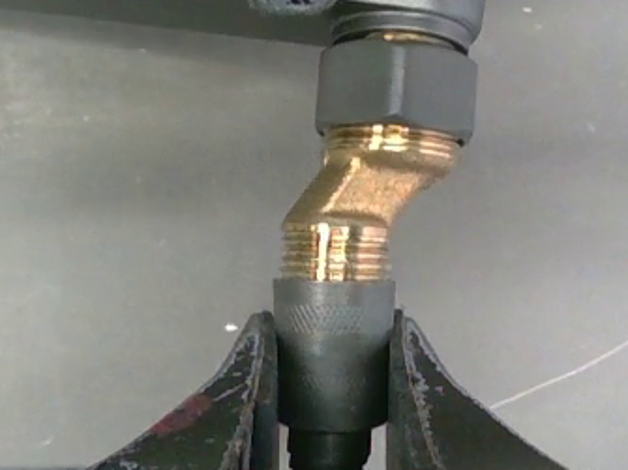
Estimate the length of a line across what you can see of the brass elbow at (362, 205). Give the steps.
True size ≈ 2.8 cm
Edges: (327, 280), (400, 126)
Size in pixels = √((400 − 327)² + (280 − 126)²) = 170 px
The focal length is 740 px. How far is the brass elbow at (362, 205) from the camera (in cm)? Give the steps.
Distance = focal length × true size ÷ size in pixels = 740 × 2.8 ÷ 170 = 12.2 cm
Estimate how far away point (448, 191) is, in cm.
19.8
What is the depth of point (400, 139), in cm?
12.3
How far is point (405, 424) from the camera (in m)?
0.10
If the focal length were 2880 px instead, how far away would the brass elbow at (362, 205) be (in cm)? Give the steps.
Distance = focal length × true size ÷ size in pixels = 2880 × 2.8 ÷ 170 = 47.4 cm
